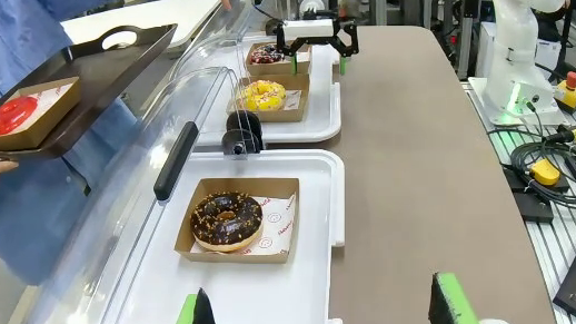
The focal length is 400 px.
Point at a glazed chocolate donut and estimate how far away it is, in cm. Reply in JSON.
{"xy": [225, 222], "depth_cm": 49.9}
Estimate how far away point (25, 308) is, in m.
1.417
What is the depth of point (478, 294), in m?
0.413
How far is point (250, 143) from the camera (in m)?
0.591
